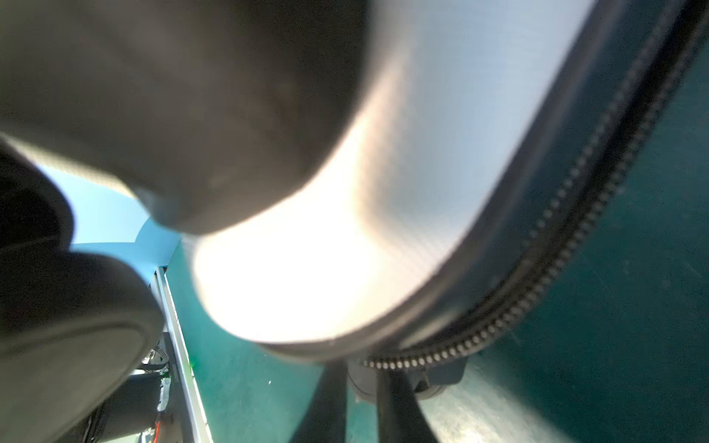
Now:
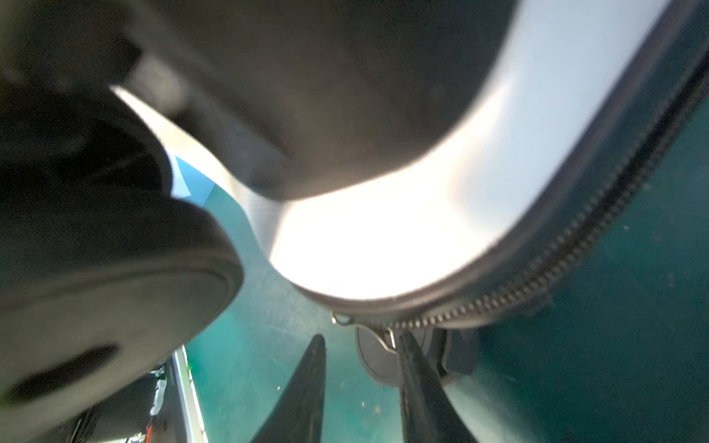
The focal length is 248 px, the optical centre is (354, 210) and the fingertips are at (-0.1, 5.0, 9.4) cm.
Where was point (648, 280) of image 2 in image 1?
[609, 270]
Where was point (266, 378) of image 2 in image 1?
[259, 373]
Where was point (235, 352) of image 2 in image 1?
[230, 348]
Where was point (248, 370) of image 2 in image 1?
[242, 365]
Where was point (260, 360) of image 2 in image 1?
[253, 356]
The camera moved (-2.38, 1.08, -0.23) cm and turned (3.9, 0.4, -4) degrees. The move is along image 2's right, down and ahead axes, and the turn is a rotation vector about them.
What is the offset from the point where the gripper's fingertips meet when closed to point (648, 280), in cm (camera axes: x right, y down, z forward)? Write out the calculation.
Match in image 1: (609, 270)
Lens distortion: small
Without the rotation = (609, 270) rotated by (-3.9, -0.4, 4) degrees = (605, 306)
Shift in x = 605 - 648 = -43 px
Pixels from centre = 605 - 354 = 251 px
Depth = (focal length * move right - pixels from centre * move ahead) / shift = (248 * (-2.38) - 251 * (-0.23)) / (-43) = (-590.24 - (-57.73)) / (-43) = -532.51 / (-43) = 12.4 cm
Right of the camera ≈ 14.7 cm
Down from the camera ≈ 3.3 cm
Offset = (right, down, depth) - fingertips = (14.7, 3.3, 12.4) - (-0.1, 5.0, 9.4) = (14.8, -1.7, 3.0) cm
Between the fingers? no
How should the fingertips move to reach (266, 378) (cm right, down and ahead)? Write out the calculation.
Match in image 1: (259, 373)
Lens distortion: small
Without the rotation = (259, 373) rotated by (-3.9, -0.4, 4) degrees = (240, 391)
Shift in x = 240 - 266 = -26 px
Pixels from centre = 240 - 354 = -114 px
Depth = (focal length * move right - pixels from centre * move ahead) / shift = (248 * (-2.38) - (-114) * (-0.23)) / (-26) = (-590.24 - 26.22) / (-26) = -616.46 / (-26) = 23.7 cm
Right of the camera ≈ -8.4 cm
Down from the camera ≈ 15.1 cm
Offset = (right, down, depth) - fingertips = (-8.4, 15.1, 23.7) - (-0.1, 5.0, 9.4) = (-8.3, 10.1, 14.3) cm
Between the fingers? no
